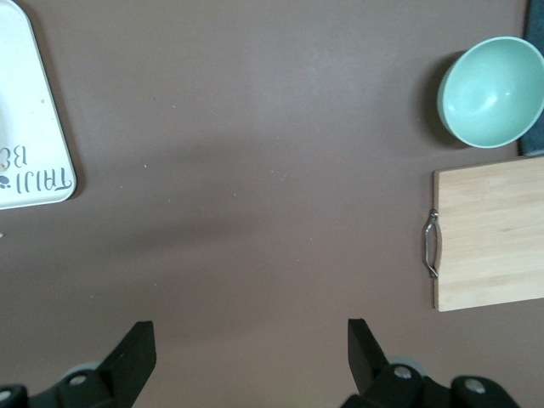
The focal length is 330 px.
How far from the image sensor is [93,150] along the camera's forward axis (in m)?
0.47

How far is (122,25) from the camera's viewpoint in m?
0.43

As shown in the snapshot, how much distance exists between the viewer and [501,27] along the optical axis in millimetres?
442

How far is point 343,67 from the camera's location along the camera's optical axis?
449 millimetres

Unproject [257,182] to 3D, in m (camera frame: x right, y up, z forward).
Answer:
(-0.025, 0.034, 0.487)

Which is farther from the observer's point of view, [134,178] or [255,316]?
[255,316]

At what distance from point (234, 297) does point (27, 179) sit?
13.93 inches

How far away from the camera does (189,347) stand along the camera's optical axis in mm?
557

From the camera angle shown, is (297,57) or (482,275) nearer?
(297,57)

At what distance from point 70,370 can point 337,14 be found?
702 mm

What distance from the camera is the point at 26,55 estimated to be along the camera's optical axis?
432 mm

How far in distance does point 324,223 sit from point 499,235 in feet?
0.90

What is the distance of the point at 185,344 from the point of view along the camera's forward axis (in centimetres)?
55.6

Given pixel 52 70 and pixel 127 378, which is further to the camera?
pixel 52 70

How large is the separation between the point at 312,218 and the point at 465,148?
0.25 metres

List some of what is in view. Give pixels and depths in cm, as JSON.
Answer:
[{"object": "mint bowl", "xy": [490, 92], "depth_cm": 45.1}, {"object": "cutting board", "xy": [492, 237], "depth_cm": 51.0}]

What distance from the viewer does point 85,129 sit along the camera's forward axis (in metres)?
0.46

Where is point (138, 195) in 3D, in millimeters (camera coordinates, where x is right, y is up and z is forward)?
(-200, 15, 487)
